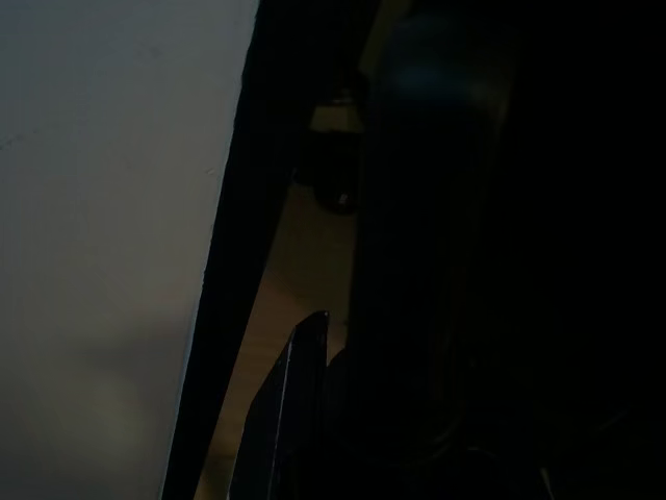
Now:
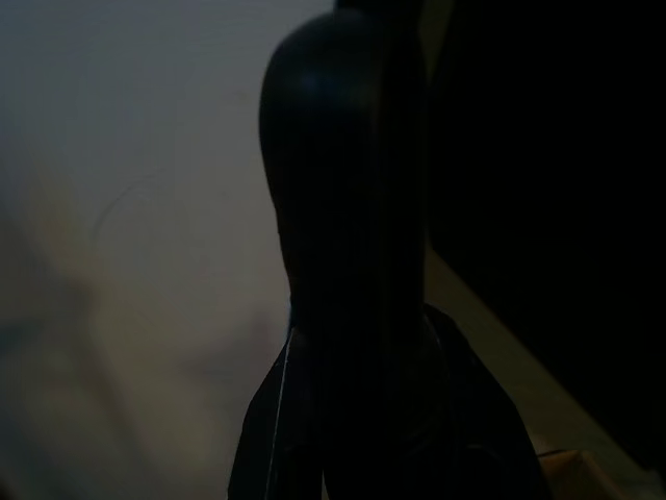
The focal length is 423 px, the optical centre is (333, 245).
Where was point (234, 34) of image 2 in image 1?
out of view
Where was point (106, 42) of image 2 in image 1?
out of view
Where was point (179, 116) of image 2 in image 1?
[41, 38]
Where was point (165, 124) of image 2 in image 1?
[22, 44]
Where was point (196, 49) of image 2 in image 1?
out of view
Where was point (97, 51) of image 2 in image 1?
out of view
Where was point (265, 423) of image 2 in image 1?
on the gripper
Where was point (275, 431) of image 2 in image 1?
on the gripper
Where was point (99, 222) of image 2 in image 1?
out of view
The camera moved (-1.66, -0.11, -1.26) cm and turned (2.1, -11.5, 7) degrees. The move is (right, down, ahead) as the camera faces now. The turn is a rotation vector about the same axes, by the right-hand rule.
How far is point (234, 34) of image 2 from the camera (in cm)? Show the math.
Same point in image 1: out of view, so can't triangulate
Depth ~ 20.4 cm
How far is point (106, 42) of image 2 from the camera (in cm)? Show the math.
Same point in image 1: out of view, so can't triangulate
Depth ~ 20.9 cm
